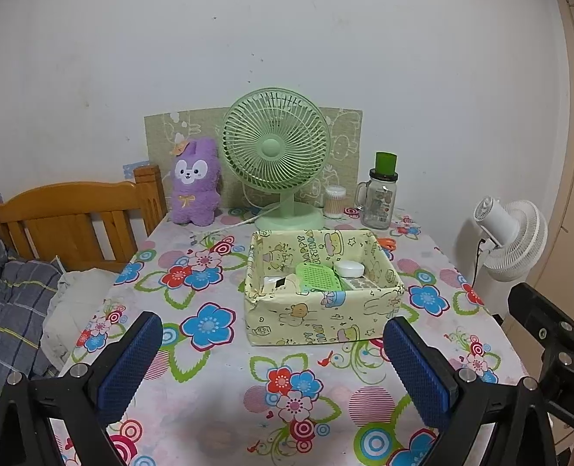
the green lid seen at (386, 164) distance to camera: 58.4 cm.
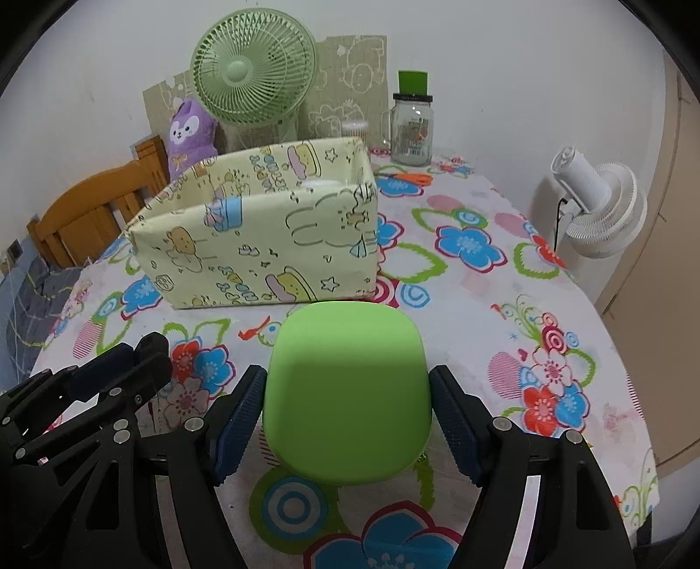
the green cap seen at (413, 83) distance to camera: 34.0 cm.
